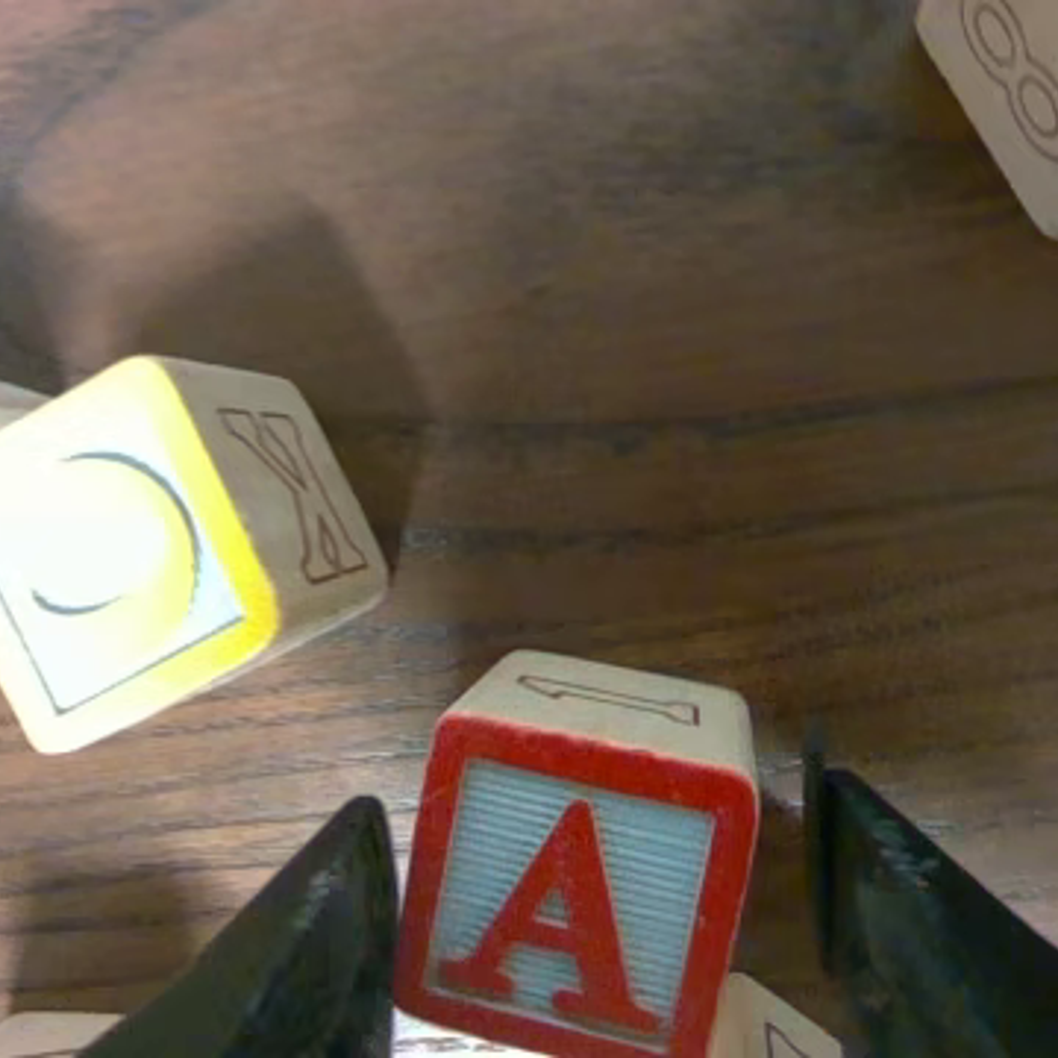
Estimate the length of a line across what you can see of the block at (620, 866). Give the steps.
Actual size ~ 2.8 cm
Edges: (418, 828), (741, 890)
Apparent size = sqrt((741 - 418)**2 + (890 - 828)**2) = 329 px
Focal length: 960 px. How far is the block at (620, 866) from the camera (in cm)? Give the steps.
Depth = focal length * actual size / apparent size = 960 * 2.8 / 329 = 8.2 cm
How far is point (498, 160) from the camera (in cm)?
11.4
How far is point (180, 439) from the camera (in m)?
0.089
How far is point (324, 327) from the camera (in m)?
0.118
